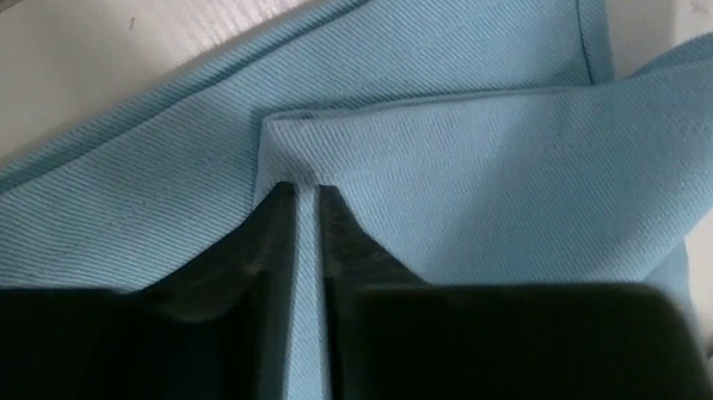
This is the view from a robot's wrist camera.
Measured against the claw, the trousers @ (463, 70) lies right.
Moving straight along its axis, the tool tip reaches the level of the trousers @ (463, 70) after 4.4cm.
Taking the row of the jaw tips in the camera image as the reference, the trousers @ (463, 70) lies above it.
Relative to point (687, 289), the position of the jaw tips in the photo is higher.
